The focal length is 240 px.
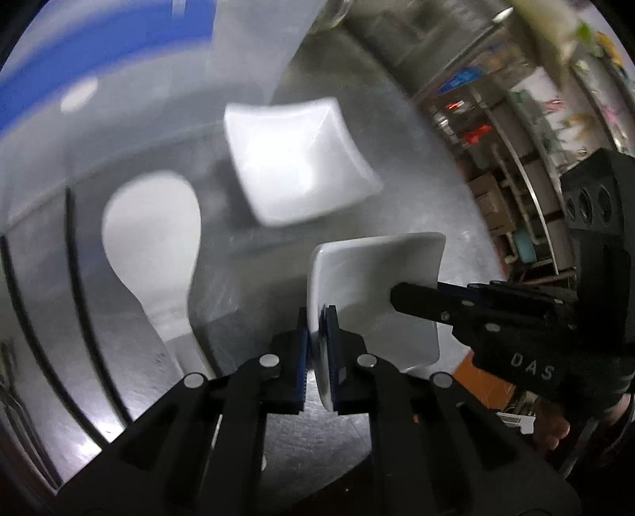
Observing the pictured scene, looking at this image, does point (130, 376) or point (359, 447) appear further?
point (359, 447)

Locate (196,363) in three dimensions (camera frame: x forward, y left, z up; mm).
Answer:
(139, 80, -69)

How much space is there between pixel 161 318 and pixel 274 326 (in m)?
0.080

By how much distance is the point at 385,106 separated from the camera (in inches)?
11.35

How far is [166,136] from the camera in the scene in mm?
162

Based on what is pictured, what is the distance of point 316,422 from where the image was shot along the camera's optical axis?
159 millimetres

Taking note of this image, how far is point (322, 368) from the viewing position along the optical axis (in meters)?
0.112

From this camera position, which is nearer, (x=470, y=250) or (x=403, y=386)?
(x=403, y=386)

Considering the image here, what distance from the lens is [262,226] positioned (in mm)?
180

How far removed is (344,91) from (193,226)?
0.254 metres

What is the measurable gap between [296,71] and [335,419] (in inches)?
14.72

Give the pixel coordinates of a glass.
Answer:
[333, 12]

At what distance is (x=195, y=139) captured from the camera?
6.76 inches

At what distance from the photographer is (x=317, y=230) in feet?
0.646

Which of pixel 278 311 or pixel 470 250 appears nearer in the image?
pixel 278 311

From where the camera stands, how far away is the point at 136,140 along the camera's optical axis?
14.9cm

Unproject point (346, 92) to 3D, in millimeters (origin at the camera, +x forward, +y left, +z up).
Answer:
(265, -39, 219)

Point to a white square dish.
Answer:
(373, 278)

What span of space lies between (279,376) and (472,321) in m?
0.103
